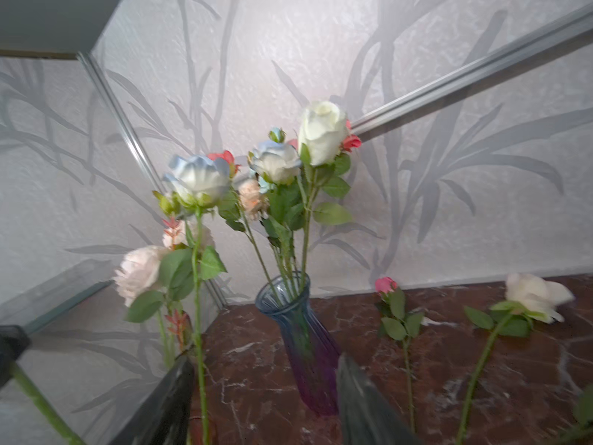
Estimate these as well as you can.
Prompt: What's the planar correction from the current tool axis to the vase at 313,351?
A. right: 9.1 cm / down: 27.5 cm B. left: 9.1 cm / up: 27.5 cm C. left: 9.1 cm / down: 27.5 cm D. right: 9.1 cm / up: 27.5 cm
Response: A

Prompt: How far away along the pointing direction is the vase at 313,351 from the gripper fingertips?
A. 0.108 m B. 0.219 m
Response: B

